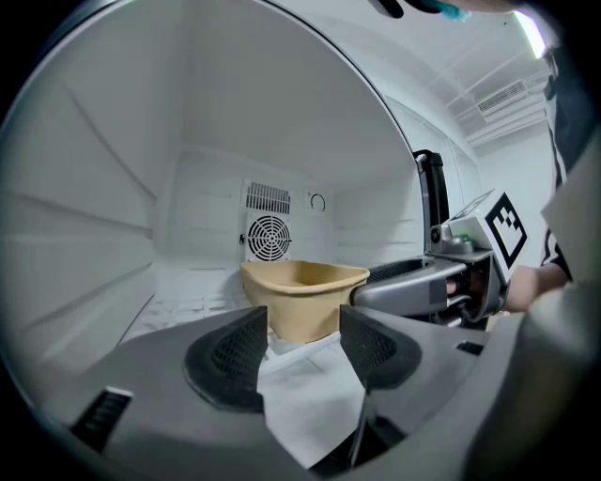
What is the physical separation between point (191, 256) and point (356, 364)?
22.9 cm

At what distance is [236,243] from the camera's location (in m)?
0.22

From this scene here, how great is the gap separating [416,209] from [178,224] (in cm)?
38.6

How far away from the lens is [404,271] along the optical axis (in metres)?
0.16

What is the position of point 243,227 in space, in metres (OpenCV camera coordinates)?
(-0.099, -0.020, 0.224)

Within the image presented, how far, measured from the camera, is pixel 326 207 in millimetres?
349

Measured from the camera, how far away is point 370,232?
282 millimetres

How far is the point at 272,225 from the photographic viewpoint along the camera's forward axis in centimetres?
24.9

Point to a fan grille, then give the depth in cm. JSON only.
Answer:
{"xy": [270, 233], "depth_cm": 24.5}

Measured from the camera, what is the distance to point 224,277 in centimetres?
20.5

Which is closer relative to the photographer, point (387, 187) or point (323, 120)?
point (323, 120)

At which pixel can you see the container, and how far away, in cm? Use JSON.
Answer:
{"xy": [302, 297], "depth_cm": 8.7}

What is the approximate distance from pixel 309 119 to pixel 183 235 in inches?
8.95

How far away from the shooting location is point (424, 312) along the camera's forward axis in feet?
0.27

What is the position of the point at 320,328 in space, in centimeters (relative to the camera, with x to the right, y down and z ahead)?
(1.2, 6.5, 9.3)

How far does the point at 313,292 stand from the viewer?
0.09 meters

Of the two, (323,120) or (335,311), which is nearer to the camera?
(335,311)

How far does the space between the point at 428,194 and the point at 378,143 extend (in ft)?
0.46

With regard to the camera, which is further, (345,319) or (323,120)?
(323,120)
